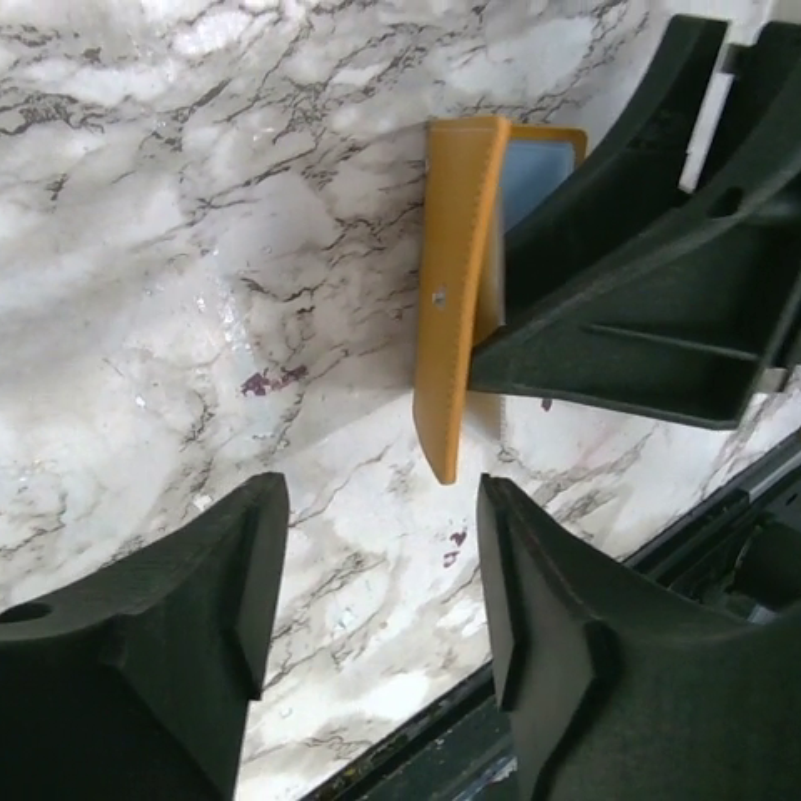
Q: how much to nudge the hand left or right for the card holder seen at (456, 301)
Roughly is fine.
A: 2 cm to the right.
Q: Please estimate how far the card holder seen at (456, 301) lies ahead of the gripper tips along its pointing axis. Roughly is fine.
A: 6 cm.
